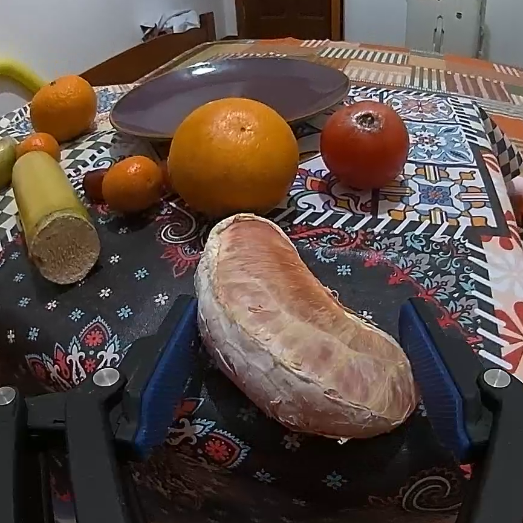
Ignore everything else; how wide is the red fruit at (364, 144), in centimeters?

4.7

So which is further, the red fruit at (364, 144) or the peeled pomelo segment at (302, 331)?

red fruit

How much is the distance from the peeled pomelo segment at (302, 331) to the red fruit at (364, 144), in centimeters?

11.2

